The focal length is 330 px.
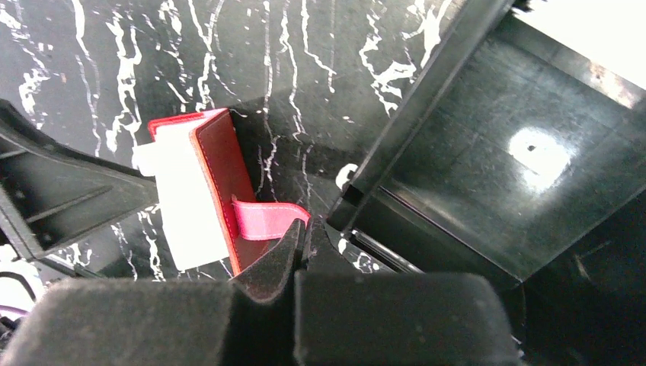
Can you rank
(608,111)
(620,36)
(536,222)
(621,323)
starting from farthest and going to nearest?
(536,222)
(608,111)
(621,323)
(620,36)

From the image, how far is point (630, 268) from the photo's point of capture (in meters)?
0.131

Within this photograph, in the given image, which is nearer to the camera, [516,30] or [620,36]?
[620,36]

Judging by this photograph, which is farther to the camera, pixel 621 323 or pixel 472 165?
pixel 472 165

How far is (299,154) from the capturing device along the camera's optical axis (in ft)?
0.705

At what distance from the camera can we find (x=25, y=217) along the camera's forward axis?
0.194m

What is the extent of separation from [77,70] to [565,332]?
0.364m

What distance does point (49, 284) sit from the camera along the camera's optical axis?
1.458 ft

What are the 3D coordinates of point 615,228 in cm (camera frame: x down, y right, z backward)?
(1.9, 13.4, -15.0)

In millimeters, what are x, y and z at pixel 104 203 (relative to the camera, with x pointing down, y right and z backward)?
(12, -150, -225)

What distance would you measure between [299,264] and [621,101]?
0.152 metres

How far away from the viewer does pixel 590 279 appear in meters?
0.145

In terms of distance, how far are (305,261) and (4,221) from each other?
0.202 m

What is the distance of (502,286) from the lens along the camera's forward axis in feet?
0.638

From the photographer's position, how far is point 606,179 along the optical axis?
152mm

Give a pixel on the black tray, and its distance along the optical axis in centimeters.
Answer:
(426, 114), 10.0 centimeters

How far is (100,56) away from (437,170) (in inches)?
10.18

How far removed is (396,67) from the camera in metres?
0.171
